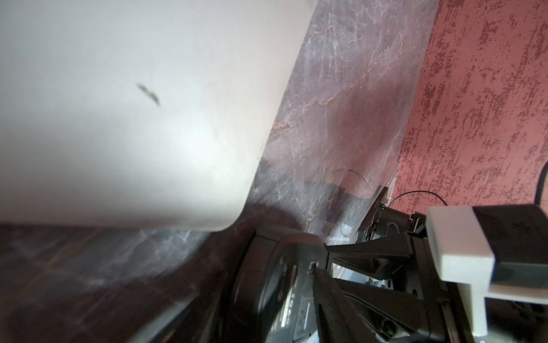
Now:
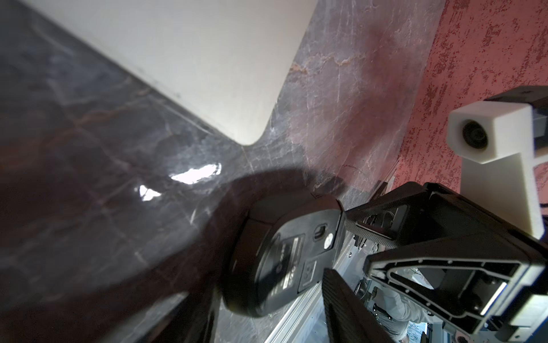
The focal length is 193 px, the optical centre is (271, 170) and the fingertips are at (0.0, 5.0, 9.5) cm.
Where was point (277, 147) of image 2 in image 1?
[263, 202]
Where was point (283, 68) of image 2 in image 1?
[258, 147]
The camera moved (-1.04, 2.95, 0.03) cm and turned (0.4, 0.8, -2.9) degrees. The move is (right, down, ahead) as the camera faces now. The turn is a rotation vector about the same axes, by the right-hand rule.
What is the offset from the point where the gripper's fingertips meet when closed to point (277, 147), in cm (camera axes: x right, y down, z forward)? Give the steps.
Same point in image 1: (263, 202)
Lens distortion: small
Without the rotation = (263, 202) rotated by (-0.4, -0.8, 2.9) degrees = (259, 203)
Parallax in y = 203 - 147 = 56 px
Pixels from centre = 203 - 170 = 33 px
Depth = (focal length * move down - pixels from centre * move ahead) / parallax = (193 * 2.95 - 33 * 0.03) / 56 = (569.35 - 0.99) / 56 = 568.36 / 56 = 10.1 cm
Right of the camera = (x - centre x) * depth / focal length = (277 - 271) * 10.1 / 193 = 0.3 cm
Down from the camera = (y - centre y) * depth / focal length = (147 - 170) * 10.1 / 193 = -1.2 cm
From the fingertips = (right, down, depth) - fingertips = (0.3, -1.2, 10.1) - (0.0, 5.0, 9.5) = (0.3, -6.2, 0.6) cm
Between the fingers? no
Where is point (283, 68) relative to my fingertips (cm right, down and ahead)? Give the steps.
Same point in image 1: (258, 147)
Lens distortion: small
Without the rotation = (258, 147) rotated by (-0.4, -0.8, 2.9) degrees = (256, 148)
Parallax in y = 148 - 68 = 80 px
Pixels from centre = 148 - 170 = -22 px
Depth = (focal length * move down - pixels from centre * move ahead) / parallax = (193 * 2.95 - (-22) * 0.03) / 80 = (569.35 - (-0.66)) / 80 = 570.01 / 80 = 7.1 cm
Right of the camera ~ 0.4 cm
Down from the camera ~ -3.5 cm
From the fingertips = (right, down, depth) - fingertips = (0.4, -3.5, 7.1) - (0.0, 5.0, 9.5) = (0.4, -8.5, -2.4) cm
Between the fingers? no
